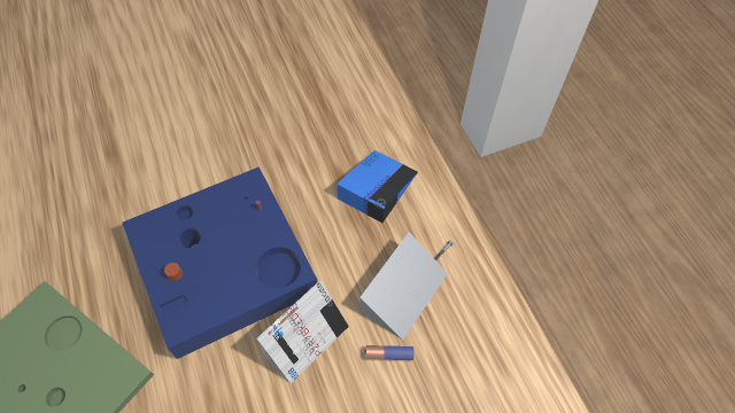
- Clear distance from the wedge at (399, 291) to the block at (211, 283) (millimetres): 51
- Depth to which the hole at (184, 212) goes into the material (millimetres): 10
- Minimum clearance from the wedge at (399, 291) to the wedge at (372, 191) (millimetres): 44
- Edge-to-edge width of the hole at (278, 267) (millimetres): 49
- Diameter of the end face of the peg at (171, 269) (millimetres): 16
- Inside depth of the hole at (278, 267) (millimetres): 15
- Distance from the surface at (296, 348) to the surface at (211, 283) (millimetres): 114
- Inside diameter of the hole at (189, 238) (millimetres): 24
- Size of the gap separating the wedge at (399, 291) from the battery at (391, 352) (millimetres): 11
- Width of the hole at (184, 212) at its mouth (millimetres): 19
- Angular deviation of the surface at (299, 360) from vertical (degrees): 32
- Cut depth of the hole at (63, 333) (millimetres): 6
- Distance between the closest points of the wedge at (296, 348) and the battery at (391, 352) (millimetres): 31
